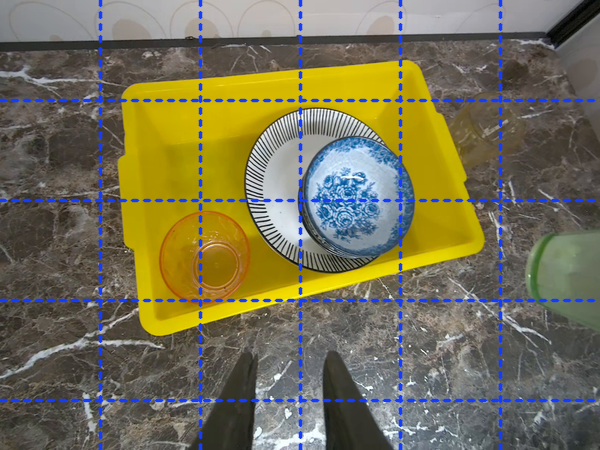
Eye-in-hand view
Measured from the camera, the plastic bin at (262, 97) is 31.6 centimetres away.
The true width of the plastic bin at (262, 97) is 24.0 centimetres.
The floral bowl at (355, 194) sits 29.8 centimetres from the camera.
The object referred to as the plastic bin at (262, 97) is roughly 37.8 centimetres long.
